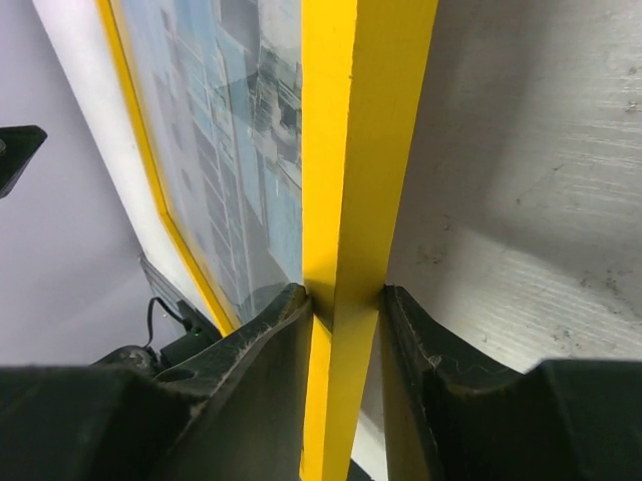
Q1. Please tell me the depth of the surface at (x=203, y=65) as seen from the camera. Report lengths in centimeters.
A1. 25.9cm

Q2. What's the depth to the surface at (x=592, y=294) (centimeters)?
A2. 13.1cm

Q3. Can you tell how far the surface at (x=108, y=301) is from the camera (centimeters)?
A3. 81.8cm

